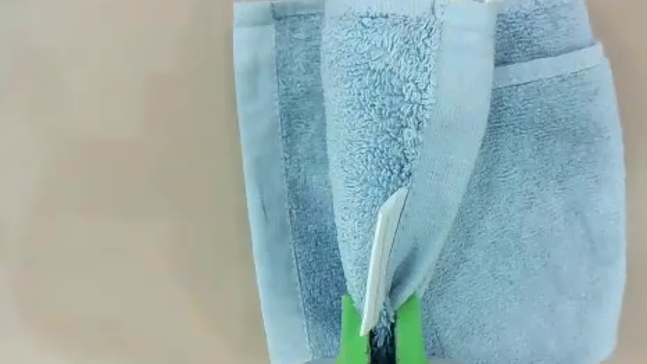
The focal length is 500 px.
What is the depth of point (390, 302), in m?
0.135
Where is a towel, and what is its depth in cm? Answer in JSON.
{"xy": [472, 104], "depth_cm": 12.8}
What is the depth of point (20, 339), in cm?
25.6
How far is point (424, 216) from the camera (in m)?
0.132
